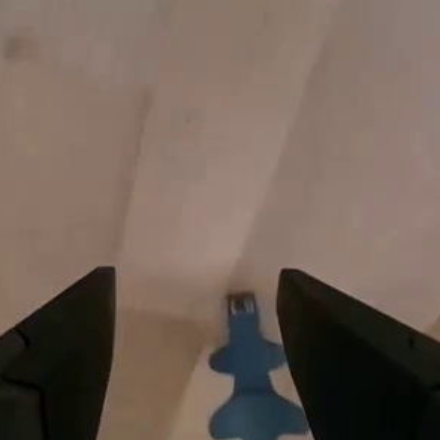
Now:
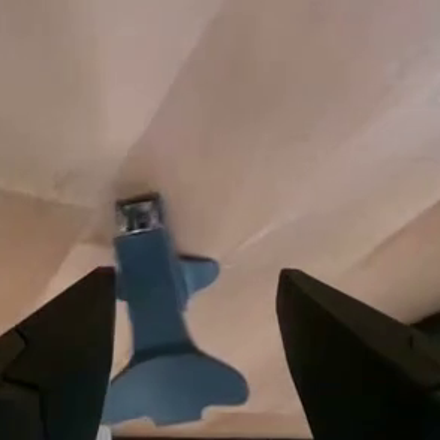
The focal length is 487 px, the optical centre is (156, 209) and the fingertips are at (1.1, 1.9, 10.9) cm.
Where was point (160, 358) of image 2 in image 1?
[250, 397]
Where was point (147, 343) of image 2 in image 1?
[242, 387]
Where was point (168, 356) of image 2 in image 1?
[255, 396]
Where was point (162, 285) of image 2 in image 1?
[258, 353]
